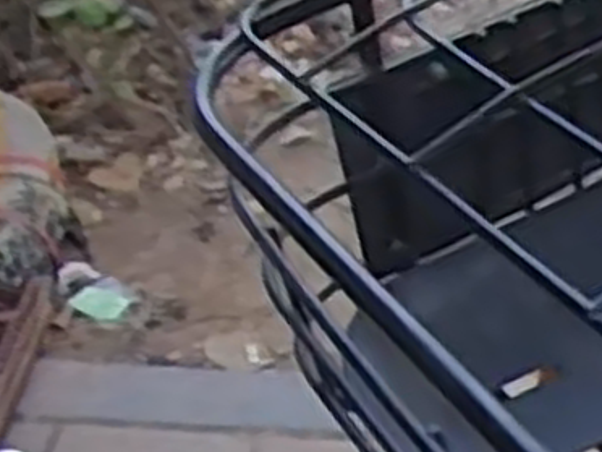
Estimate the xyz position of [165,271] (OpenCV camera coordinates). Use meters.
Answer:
(-0.158, 0.053, 1.504)

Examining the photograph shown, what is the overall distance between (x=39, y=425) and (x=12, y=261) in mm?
221

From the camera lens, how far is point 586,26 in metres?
0.480

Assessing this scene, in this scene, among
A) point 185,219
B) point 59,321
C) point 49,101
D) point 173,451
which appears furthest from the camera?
point 49,101

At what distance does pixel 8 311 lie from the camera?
4.316ft

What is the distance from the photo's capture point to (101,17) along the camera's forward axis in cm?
150.4

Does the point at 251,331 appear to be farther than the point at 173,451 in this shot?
Yes

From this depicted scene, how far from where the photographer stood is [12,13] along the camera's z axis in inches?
70.55

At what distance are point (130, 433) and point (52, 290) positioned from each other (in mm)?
230

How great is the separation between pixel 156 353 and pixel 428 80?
0.961 m

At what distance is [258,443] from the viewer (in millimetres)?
1237

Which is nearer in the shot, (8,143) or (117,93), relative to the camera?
(8,143)

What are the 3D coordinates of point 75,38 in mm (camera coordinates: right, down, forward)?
(-308, -256, 1757)

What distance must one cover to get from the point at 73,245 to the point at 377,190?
3.470ft

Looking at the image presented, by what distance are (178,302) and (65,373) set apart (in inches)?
6.67

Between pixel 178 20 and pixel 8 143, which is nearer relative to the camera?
pixel 8 143

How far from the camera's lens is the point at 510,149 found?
1.649ft

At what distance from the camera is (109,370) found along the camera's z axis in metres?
1.333

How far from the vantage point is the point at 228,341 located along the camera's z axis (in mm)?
1415

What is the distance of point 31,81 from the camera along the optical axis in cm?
179.3

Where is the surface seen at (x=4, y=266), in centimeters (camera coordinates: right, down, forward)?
(-32.2, 4.4, 139.2)

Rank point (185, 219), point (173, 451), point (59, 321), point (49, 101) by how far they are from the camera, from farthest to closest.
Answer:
point (49, 101) → point (185, 219) → point (59, 321) → point (173, 451)

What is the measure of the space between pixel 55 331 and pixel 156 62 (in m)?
0.495
